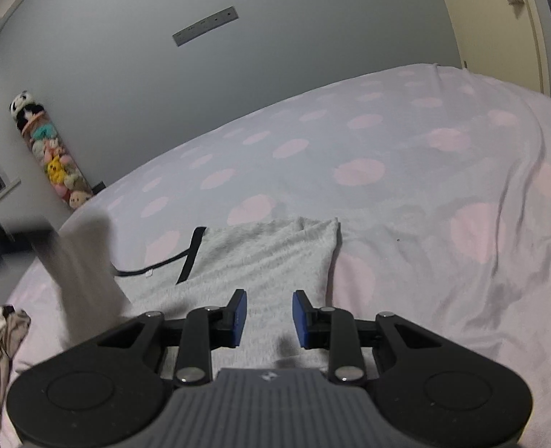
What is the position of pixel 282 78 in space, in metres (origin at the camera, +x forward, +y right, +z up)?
(1.441, 0.043, 0.868)

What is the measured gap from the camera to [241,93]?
1.493 meters

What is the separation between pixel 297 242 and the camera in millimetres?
267

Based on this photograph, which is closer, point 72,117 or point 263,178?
point 263,178

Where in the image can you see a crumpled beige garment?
(5, 335)

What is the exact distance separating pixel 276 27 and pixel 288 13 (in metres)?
0.121

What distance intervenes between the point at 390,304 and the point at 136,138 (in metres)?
1.887

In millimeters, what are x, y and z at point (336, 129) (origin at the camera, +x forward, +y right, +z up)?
(468, 112, 174)

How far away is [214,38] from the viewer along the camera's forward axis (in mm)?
1303

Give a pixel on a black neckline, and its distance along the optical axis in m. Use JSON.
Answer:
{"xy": [192, 255], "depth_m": 0.299}

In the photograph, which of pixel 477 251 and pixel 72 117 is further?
pixel 72 117

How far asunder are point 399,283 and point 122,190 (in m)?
0.868

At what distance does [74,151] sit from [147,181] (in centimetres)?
154.0

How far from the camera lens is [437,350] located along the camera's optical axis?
0.058 metres

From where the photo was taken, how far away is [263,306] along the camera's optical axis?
0.221 m

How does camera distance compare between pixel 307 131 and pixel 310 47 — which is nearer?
pixel 307 131

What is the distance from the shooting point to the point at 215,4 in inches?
46.51

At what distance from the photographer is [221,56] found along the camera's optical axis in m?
1.365

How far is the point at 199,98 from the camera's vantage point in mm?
1503
